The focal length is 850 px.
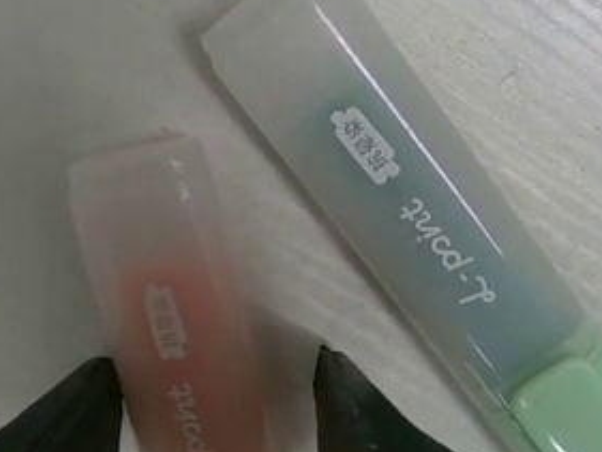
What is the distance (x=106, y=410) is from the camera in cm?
12.4

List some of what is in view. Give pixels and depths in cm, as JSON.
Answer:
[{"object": "orange marker", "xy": [193, 386], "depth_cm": 13.2}, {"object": "green marker", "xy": [442, 268], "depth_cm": 13.1}]

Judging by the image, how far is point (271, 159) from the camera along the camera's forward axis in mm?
137

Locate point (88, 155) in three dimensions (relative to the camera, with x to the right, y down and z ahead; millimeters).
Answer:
(-34, -11, 134)

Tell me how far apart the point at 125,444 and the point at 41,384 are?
0.019m

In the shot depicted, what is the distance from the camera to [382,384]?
15.0 centimetres

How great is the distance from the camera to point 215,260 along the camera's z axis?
0.130 m

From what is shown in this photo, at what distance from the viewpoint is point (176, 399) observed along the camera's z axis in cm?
13.3

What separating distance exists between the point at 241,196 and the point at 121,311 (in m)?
0.027

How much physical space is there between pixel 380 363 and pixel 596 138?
5.1cm

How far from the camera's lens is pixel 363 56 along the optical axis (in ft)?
0.404

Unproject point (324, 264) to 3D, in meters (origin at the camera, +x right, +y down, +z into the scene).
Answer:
(0.004, 0.007, 0.143)

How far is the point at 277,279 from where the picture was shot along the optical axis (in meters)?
0.143

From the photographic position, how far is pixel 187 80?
13.3 centimetres

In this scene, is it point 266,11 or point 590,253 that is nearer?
point 266,11

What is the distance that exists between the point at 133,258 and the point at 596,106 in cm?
7.6
